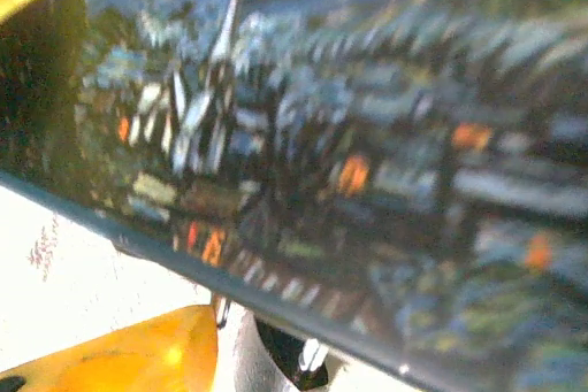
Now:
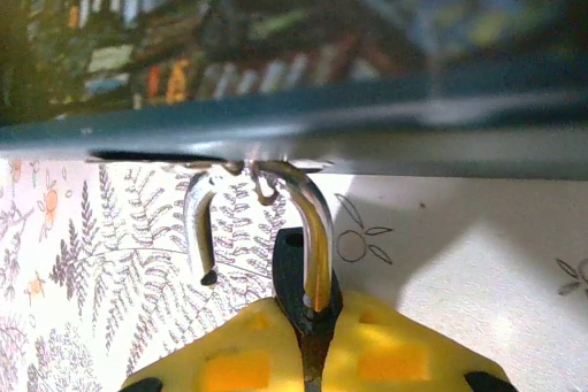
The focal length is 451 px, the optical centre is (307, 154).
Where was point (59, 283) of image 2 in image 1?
[36, 266]
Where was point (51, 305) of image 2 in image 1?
[24, 286]
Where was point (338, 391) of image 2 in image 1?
moved
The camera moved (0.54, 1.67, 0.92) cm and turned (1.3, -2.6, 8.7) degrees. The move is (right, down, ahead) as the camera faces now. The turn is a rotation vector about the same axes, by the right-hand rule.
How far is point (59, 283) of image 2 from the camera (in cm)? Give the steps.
In image 1: (36, 266)
Lens distortion: small
Corrected for the turn = (36, 266) rotated by (-1.3, 2.6, -8.7) degrees = (82, 312)
Shift in y = 312 - 283 = 29 px
Pixels from centre = 312 - 154 = 158 px
Depth = (focal length × move down - pixels from centre × move ahead) / shift = (451 × 1.67 - 158 × 0.92) / 29 = (753.17 - 145.36) / 29 = 607.81 / 29 = 21.0 cm
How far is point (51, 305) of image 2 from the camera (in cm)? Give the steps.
In image 1: (24, 286)
Lens distortion: small
Corrected for the turn = (24, 286) rotated by (-1.3, 2.6, -8.7) degrees = (73, 333)
Shift in y = 333 - 305 = 28 px
Pixels from centre = 333 - 154 = 179 px
Depth = (focal length × move down - pixels from centre × move ahead) / shift = (451 × 1.67 - 179 × 0.92) / 28 = (753.17 - 164.68) / 28 = 588.49 / 28 = 21.0 cm
